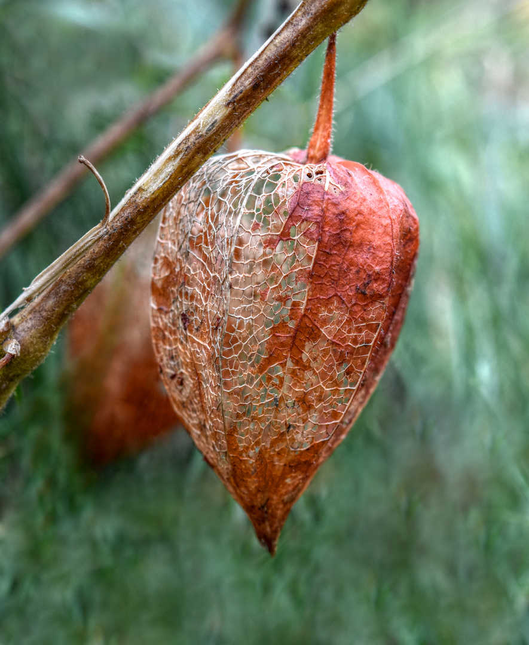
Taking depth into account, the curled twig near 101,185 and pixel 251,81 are 0.8 inches apart.
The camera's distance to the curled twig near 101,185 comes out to 4.3 inches.
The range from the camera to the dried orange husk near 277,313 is 4.7 inches.
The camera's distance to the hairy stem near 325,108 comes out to 4.8 inches.
